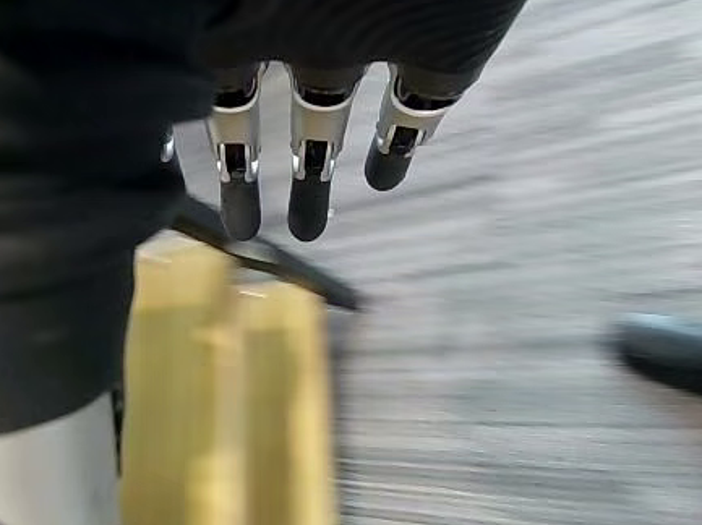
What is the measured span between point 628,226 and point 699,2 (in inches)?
10.80

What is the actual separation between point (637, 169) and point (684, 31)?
0.170 metres

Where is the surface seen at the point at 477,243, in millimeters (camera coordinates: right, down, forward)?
(149, -23, 629)

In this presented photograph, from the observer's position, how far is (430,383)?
0.607 meters

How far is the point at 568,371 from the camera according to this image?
56.5cm

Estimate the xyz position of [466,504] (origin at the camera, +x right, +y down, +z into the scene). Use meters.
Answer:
(0.121, 0.263, 0.566)

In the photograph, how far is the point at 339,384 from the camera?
644 millimetres

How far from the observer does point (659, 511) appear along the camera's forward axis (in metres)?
0.513

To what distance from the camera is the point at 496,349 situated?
23.32 inches

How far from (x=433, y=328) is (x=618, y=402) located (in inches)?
7.62

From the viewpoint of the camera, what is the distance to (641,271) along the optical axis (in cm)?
56.5

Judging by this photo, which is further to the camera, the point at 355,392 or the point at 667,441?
the point at 355,392

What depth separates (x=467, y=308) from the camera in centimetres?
61.4

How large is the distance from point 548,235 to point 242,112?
54.0 centimetres

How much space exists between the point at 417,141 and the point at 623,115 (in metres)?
0.554

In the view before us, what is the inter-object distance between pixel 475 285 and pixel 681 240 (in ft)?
0.663

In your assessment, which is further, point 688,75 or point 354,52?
point 688,75

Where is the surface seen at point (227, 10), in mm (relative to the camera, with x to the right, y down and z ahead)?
(-15, -31, 59)

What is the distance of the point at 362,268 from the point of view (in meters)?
0.672

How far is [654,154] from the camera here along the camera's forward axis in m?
0.588

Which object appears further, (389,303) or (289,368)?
(389,303)

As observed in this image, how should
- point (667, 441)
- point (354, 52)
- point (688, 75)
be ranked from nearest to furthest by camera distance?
point (354, 52) → point (667, 441) → point (688, 75)

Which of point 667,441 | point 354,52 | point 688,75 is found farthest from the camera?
point 688,75
